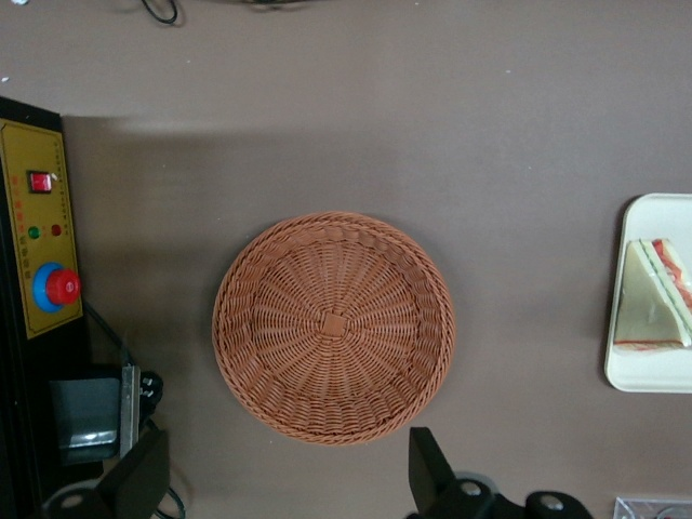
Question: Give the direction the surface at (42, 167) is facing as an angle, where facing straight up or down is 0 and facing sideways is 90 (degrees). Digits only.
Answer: 86

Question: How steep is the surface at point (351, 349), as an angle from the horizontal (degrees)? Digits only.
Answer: 2

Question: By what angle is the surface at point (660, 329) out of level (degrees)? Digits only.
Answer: 74

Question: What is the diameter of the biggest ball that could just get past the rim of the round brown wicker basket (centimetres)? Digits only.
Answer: 27.3

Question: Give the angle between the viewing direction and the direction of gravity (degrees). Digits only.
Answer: 8

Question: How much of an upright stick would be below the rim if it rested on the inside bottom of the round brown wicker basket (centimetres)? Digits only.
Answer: 4.6

